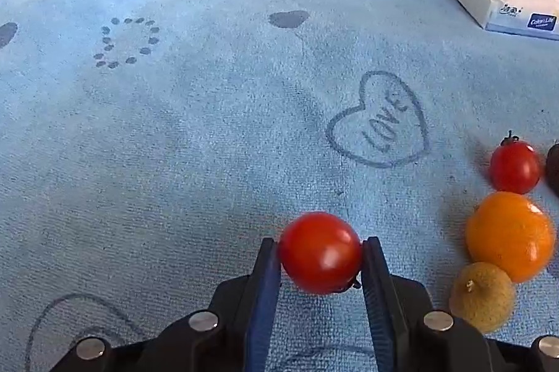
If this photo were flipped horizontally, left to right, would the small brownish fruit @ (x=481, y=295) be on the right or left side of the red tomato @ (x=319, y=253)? left
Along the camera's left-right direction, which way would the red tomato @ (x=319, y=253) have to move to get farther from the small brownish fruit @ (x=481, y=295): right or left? left
